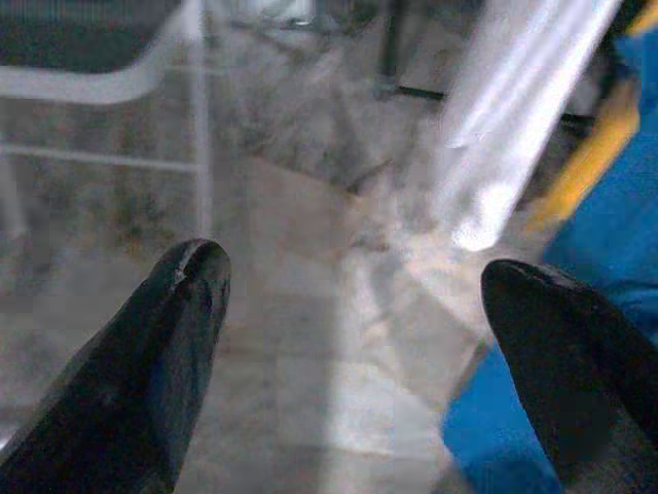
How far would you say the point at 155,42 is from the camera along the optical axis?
0.596m

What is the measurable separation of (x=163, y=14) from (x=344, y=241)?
0.526m

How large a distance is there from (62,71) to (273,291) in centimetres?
50.0

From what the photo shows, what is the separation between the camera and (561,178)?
788 mm

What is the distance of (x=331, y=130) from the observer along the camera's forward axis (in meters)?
1.092

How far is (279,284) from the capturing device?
84.8 centimetres

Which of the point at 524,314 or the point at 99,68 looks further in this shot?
the point at 99,68

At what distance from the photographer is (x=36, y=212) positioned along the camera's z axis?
90.4 centimetres

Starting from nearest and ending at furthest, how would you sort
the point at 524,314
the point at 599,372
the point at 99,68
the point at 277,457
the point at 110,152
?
1. the point at 599,372
2. the point at 524,314
3. the point at 99,68
4. the point at 277,457
5. the point at 110,152

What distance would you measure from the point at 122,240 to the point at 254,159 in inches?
13.94

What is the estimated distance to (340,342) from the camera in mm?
794

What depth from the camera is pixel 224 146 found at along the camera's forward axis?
1.038 meters

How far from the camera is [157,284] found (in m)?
0.073

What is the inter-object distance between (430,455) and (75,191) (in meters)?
0.920

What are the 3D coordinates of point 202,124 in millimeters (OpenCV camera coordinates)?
(-231, -222, 736)

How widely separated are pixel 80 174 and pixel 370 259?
0.704 meters

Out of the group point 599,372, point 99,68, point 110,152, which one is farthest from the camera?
point 110,152

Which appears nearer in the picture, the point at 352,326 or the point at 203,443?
the point at 203,443

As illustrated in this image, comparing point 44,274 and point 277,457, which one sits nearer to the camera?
point 277,457

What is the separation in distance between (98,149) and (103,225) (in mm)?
233

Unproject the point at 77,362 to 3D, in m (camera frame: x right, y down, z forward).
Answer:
(-0.037, 0.017, 0.060)

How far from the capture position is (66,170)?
968 mm

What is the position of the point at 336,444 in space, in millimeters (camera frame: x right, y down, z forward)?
(9, 327, 692)
